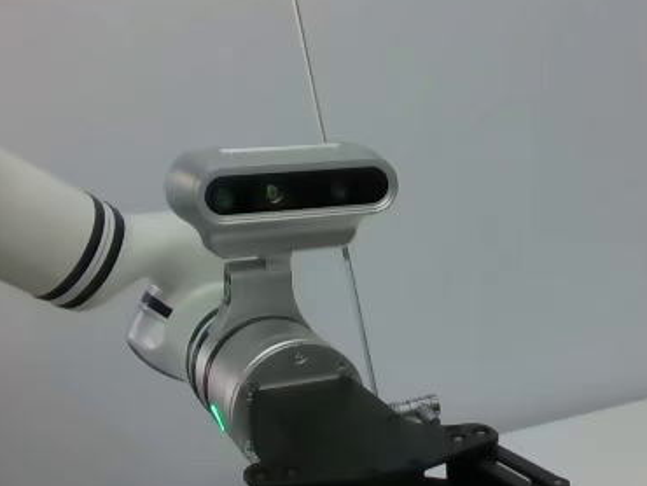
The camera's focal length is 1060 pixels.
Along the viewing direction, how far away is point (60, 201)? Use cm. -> 53
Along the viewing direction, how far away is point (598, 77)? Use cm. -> 89
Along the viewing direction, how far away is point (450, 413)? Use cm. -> 91
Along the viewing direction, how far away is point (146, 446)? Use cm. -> 90
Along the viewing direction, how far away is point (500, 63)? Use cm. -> 88
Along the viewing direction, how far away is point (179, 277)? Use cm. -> 58
